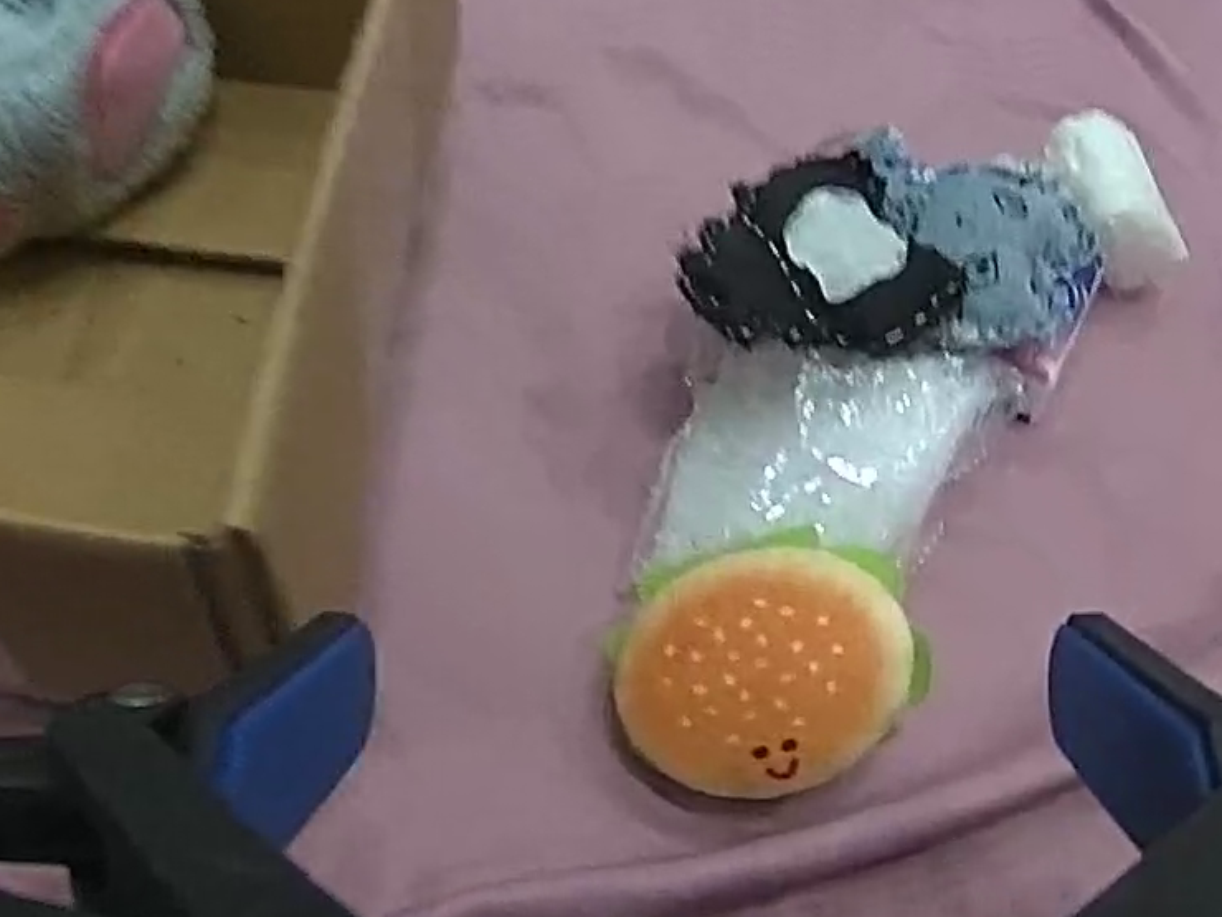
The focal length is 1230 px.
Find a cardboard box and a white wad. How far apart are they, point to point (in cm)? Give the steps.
Cardboard box: at (352, 162), depth ≈ 21.6 cm
White wad: at (1120, 195), depth ≈ 32.9 cm
Gap across the image ≈ 17.9 cm
Depth gap = 32.9 - 21.6 = 11.3 cm
Distance = sqrt(gap across the image^2 + depth gap^2) = sqrt(17.9^2 + 11.3^2) = 21.2 cm
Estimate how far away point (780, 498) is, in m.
0.261
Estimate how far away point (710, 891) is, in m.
0.223
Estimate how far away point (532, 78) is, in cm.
35.9
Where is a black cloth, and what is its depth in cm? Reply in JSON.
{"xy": [814, 270], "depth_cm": 27.5}
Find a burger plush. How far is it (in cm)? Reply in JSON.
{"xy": [765, 691], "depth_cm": 23.1}
